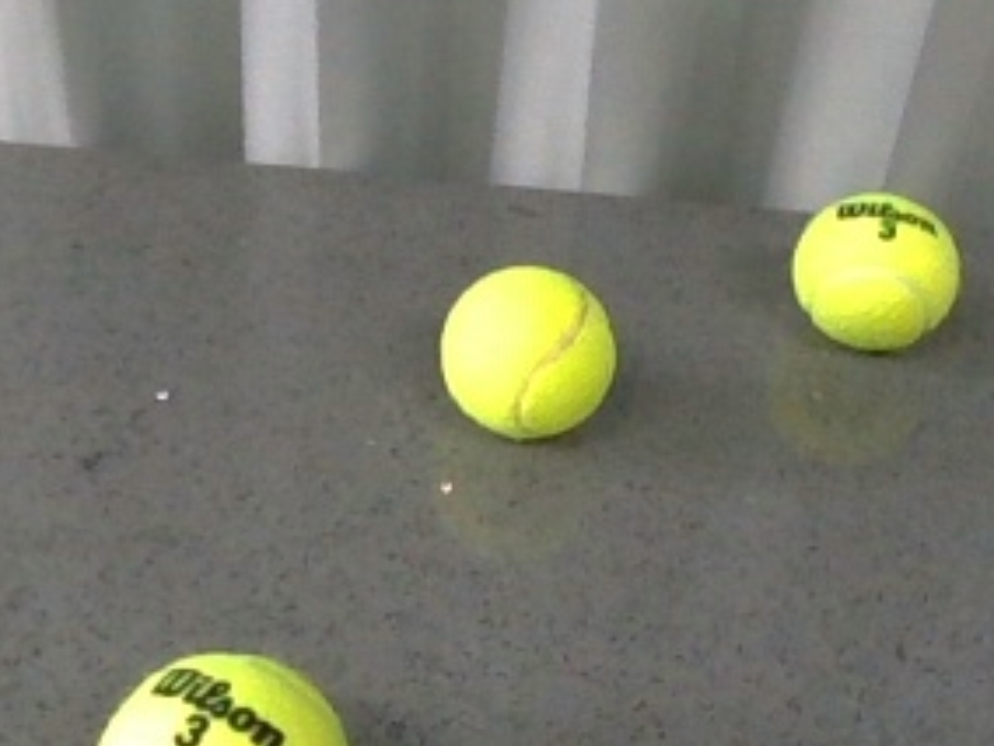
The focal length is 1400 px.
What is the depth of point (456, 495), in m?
0.52
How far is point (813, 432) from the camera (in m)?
0.56
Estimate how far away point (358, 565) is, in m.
0.48
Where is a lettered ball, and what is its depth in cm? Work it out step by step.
Location: (880, 264)
Endpoints: (795, 252), (958, 292)
Size in pixels = √((958 - 795)² + (292 - 252)²) = 168 px
Actual size ≈ 6.9 cm
Distance = focal length · actual size / size in pixels = 1400 · 6.9 / 168 = 57.5 cm
